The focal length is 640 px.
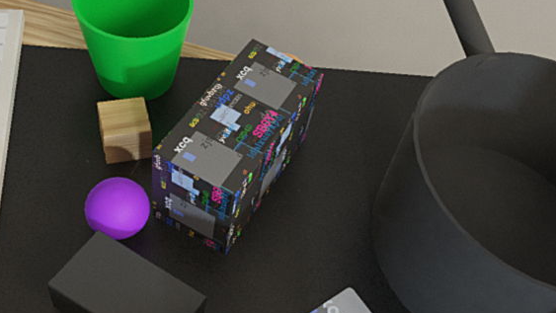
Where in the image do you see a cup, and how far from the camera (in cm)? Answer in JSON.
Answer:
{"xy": [133, 15], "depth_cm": 54.5}

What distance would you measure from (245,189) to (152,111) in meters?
0.153

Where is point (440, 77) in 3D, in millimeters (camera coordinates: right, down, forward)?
(116, -56, 447)

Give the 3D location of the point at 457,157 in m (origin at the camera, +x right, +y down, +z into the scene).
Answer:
(0.157, 0.001, 0.549)

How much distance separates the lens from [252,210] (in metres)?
0.480

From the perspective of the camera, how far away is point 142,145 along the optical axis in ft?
1.612

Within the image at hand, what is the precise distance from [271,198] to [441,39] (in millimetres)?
562

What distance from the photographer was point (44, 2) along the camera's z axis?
1077 mm

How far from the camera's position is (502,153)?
558mm

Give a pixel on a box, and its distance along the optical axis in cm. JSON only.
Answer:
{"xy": [233, 145], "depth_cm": 42.5}

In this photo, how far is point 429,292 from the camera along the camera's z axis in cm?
42.9

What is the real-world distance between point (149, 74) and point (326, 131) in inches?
6.06

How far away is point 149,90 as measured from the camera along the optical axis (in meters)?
0.528

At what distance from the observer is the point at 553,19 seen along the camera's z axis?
88.3 cm

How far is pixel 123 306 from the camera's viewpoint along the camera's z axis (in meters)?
0.398
